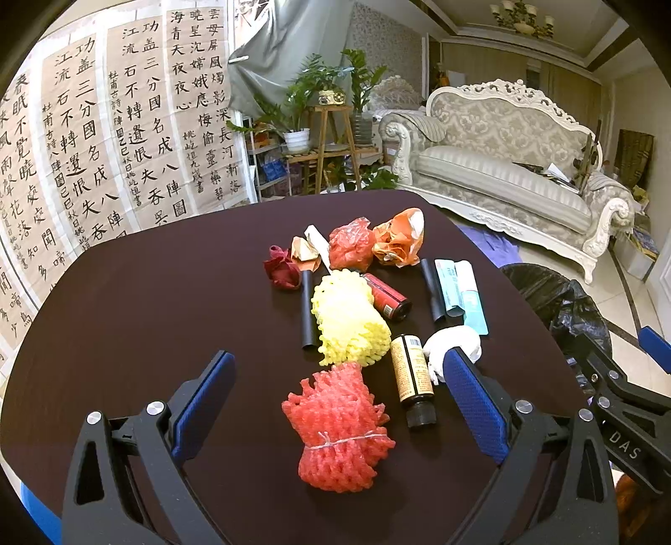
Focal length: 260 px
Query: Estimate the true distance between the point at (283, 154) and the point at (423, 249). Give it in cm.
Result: 129.0 cm
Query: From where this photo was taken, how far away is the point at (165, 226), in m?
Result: 0.402 m
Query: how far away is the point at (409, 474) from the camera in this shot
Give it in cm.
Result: 12.4 cm
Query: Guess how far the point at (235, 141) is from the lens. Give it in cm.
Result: 104.7 cm
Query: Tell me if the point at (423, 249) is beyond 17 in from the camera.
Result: no
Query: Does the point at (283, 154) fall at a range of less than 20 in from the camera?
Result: no
